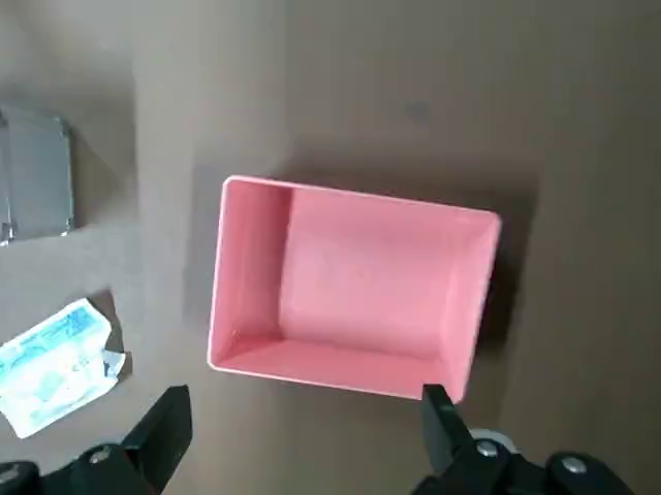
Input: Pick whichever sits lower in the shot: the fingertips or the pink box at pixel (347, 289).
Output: the fingertips
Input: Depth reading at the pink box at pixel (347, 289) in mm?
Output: approximately 575 millimeters
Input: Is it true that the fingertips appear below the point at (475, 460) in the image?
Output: no
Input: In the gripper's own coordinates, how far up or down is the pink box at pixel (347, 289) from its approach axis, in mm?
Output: 51 millimeters down
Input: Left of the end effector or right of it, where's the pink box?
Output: right
